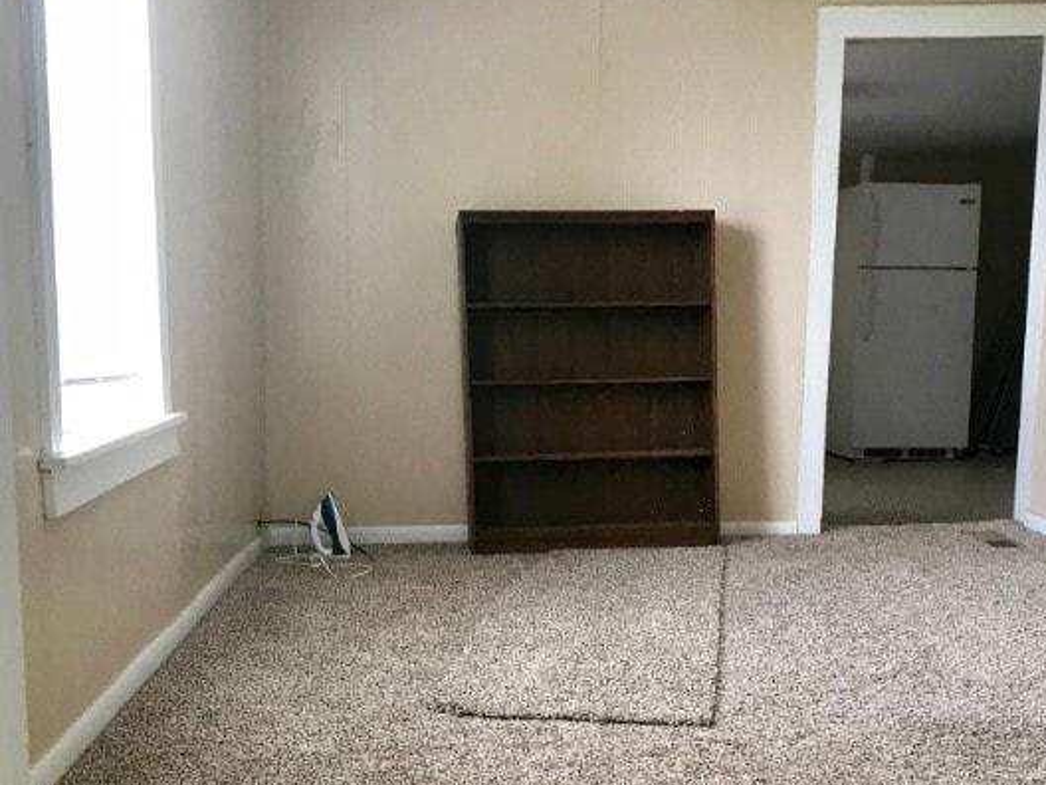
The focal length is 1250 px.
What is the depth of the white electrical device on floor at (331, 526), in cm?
440.6
